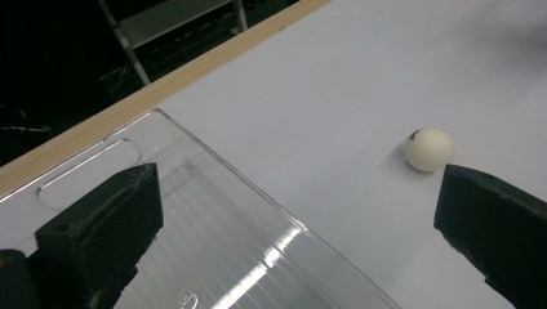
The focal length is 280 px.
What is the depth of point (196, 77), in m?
0.470
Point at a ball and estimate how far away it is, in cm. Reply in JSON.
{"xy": [428, 149], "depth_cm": 23.5}
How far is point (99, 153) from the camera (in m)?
0.248
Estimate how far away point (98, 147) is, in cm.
24.3
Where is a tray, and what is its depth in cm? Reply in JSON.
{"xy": [213, 213], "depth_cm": 26.3}
